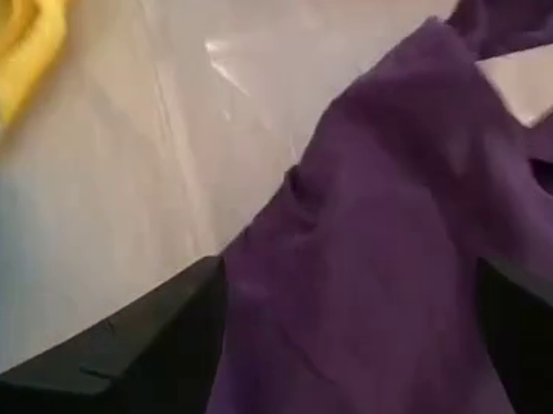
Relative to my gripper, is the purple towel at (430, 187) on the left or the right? right
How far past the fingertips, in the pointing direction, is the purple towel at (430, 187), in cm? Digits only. 6
